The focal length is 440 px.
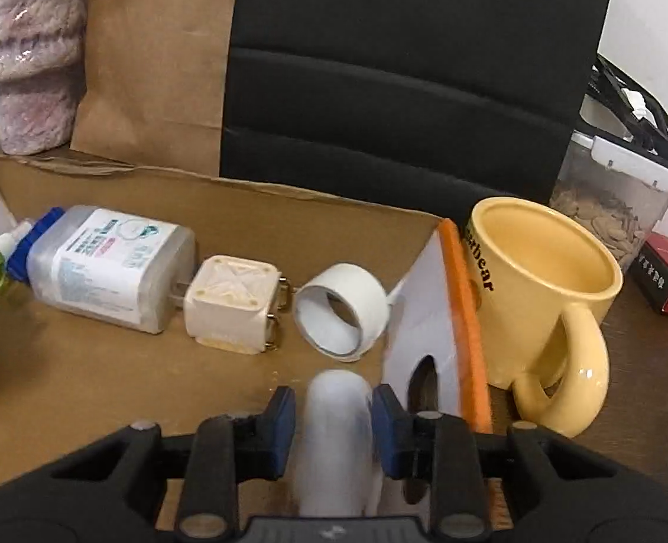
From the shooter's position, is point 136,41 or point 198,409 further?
point 136,41

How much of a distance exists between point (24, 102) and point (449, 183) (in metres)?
0.441

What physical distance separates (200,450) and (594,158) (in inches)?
12.04

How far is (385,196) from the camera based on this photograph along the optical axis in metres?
0.324

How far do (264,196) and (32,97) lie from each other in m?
0.350

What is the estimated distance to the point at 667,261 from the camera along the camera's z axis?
1.056 ft

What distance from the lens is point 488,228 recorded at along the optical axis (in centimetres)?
24.7

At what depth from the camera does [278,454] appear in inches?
3.81

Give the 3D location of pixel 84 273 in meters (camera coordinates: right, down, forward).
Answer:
(-0.129, 0.000, 0.202)

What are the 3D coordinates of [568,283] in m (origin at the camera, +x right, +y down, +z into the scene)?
(0.147, 0.006, 0.249)

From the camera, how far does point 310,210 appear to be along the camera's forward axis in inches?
9.41

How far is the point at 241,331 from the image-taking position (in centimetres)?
21.6

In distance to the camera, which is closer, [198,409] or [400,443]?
[400,443]

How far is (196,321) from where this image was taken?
216 millimetres

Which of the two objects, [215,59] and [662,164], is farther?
[215,59]

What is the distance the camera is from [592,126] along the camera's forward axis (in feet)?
0.860

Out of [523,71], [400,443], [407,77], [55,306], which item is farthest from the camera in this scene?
[407,77]

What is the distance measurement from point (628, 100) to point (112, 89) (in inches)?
18.27

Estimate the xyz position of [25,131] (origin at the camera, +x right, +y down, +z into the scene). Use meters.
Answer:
(-0.341, -0.161, 0.383)

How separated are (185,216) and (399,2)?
193mm

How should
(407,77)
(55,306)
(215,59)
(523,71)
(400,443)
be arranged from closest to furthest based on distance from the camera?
(400,443), (55,306), (523,71), (407,77), (215,59)

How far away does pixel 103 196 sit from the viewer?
249 millimetres

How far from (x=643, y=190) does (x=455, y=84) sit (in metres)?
0.166
